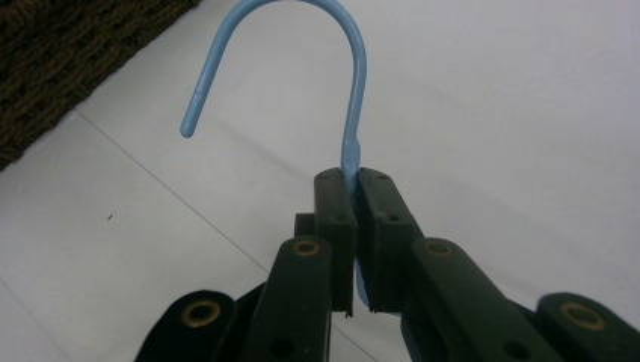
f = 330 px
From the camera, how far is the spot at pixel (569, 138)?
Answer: 7.2 inches
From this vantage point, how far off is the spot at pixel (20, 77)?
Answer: 7.1 inches
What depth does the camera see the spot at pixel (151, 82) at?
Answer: 8.4 inches
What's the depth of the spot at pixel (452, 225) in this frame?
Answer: 6.7 inches
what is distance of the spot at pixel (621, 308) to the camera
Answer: 6.0 inches
